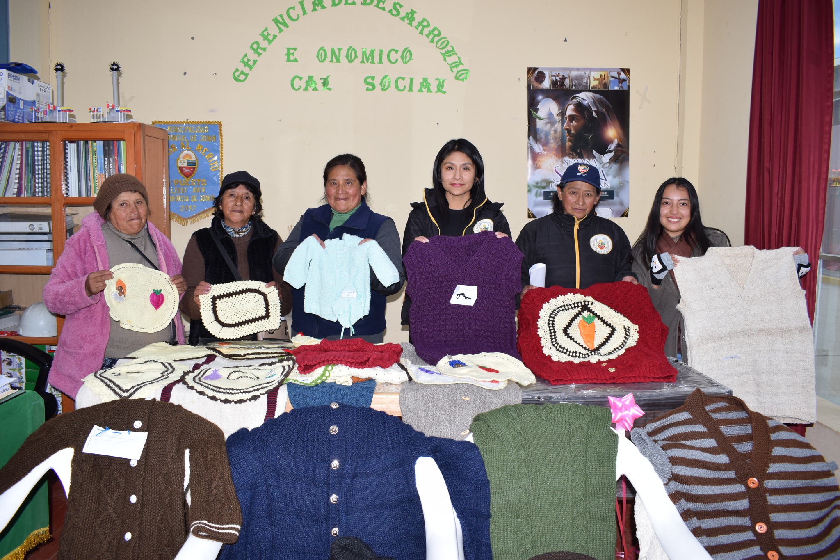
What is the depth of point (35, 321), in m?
3.164
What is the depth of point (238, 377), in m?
1.798
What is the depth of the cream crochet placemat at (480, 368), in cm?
195.1
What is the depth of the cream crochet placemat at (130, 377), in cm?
179.3
